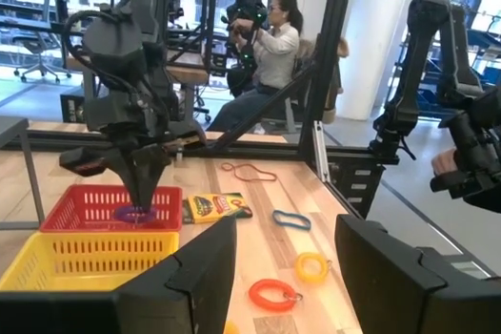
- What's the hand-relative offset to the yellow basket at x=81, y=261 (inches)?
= left: 8.6, then down: 6.2, then forward: 7.8
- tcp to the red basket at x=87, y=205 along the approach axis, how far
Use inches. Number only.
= 11.8
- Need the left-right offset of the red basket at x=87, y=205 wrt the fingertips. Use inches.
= left: 10.3
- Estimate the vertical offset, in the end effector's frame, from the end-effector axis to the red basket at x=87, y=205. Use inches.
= down: 5.3
